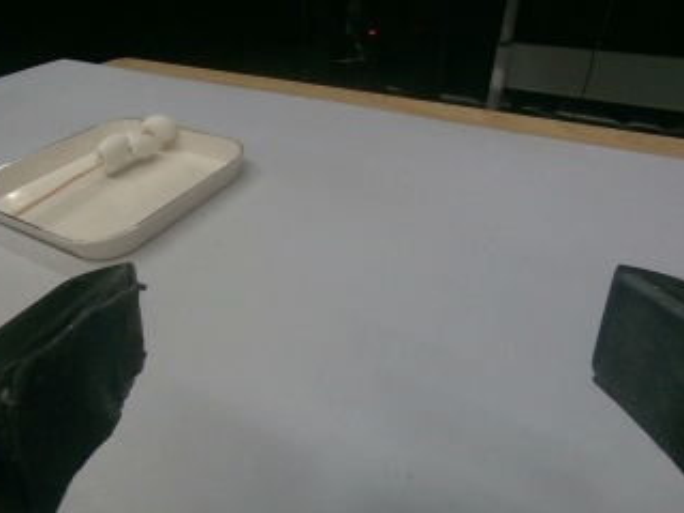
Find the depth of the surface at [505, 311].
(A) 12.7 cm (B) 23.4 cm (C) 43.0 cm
(B)
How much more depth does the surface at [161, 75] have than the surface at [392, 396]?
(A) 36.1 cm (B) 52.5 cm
(A)
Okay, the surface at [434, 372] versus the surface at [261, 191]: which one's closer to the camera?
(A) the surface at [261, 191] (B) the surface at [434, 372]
(B)
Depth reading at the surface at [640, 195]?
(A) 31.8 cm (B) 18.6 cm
(A)
